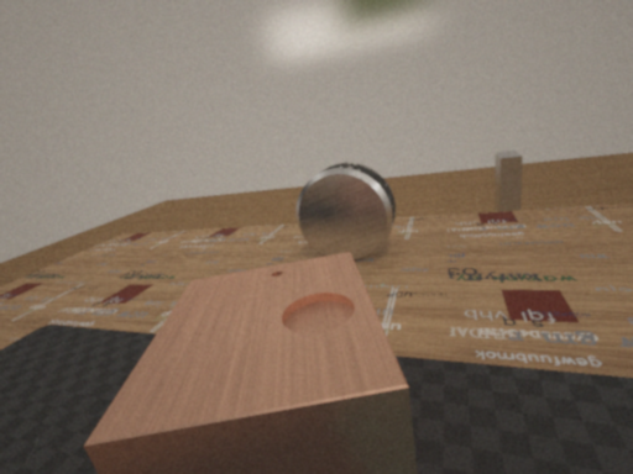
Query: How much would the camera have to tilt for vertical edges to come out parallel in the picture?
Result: 19 degrees.
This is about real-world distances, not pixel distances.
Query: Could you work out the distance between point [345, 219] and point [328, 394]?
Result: 21 centimetres.
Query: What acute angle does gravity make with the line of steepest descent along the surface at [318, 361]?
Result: 90 degrees.
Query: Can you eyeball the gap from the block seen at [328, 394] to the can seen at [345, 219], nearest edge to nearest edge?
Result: 12 centimetres.
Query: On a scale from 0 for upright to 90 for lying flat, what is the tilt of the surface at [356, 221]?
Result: 0 degrees.
